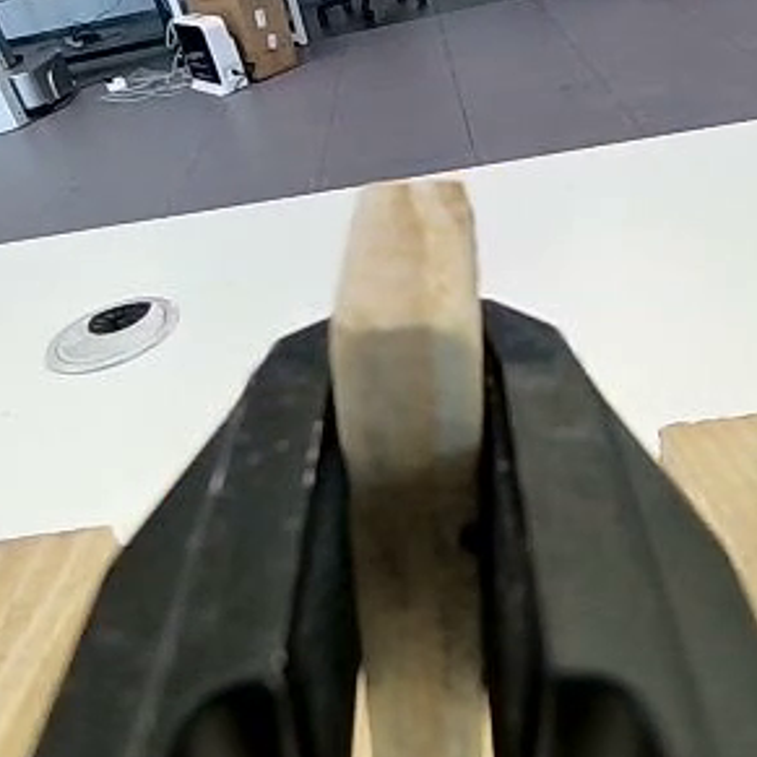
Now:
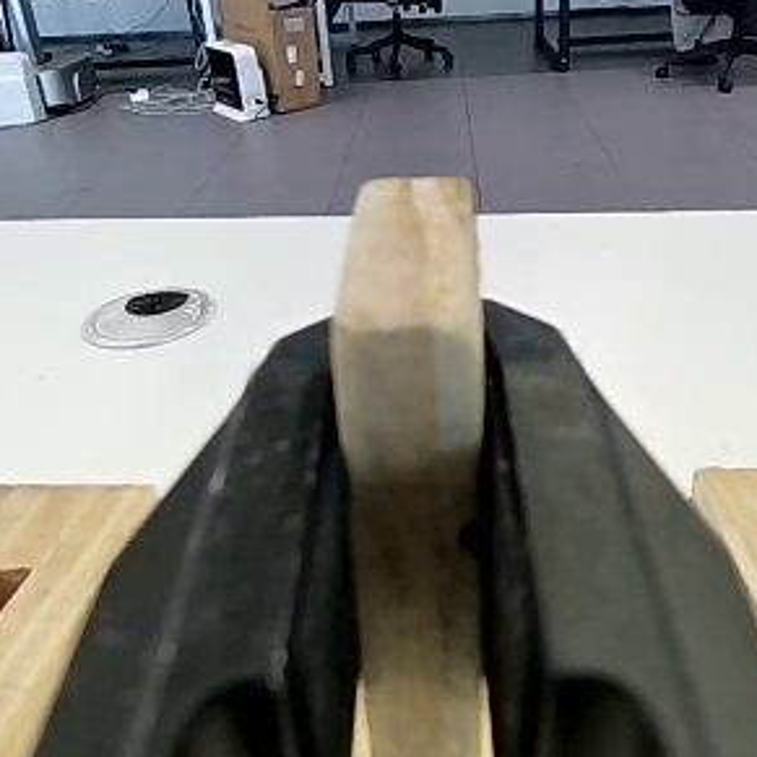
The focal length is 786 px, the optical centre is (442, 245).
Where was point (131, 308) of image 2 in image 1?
[93, 327]
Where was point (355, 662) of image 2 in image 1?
on the gripper
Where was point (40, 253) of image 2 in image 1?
out of view
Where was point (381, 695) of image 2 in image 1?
on the gripper
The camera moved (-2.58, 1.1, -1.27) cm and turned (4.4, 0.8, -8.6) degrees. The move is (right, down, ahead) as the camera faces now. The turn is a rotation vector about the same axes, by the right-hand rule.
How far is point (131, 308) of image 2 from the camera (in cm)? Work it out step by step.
Match in image 1: (93, 327)
Lens distortion: small
With the camera's turn undone = (93, 327) rotated by (-4.4, -0.8, 8.6) degrees = (64, 334)
Disparity in x = 64 - 131 = -67 px
Pixels from centre = 64 - 442 = -378 px
Depth = (focal length · move right - pixels from centre · move ahead) / disparity = (786 · (-2.58) - (-378) · (-1.27)) / (-67) = (-2027.88 - 480.06) / (-67) = -2507.94 / (-67) = 37.4 cm
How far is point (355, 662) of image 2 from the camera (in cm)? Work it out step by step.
Match in image 1: it moves with the camera, so can't triangulate
Depth ≈ 7.4 cm
